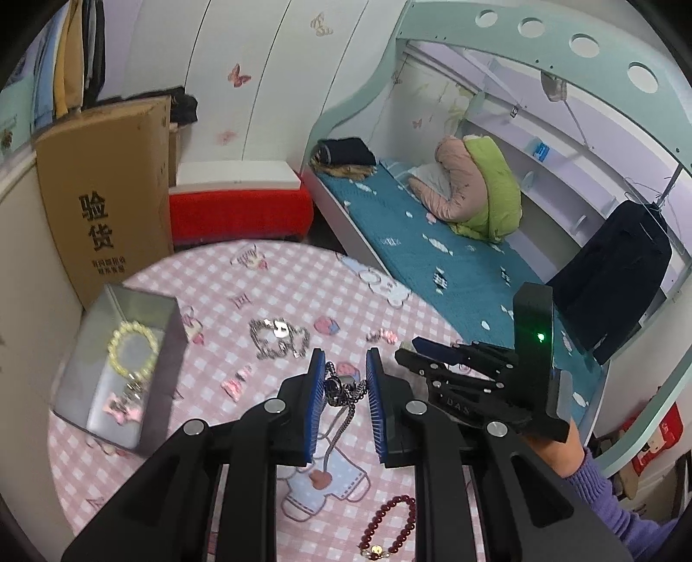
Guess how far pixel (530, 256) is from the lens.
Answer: 149.9 cm.
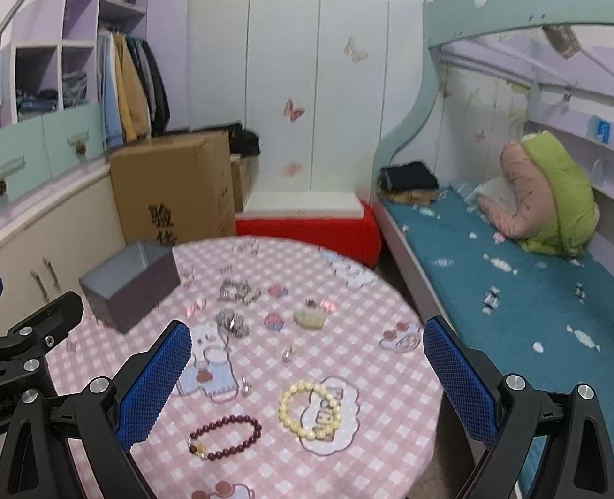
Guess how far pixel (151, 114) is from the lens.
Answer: 122.7 cm.
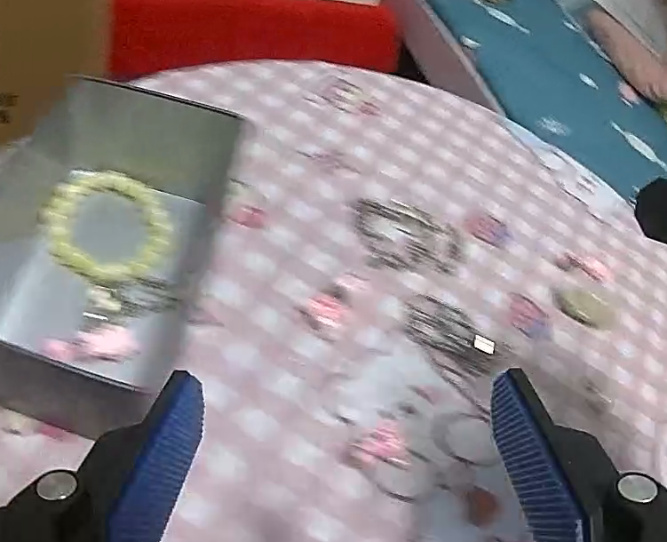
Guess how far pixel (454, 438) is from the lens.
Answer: 25.3 cm.
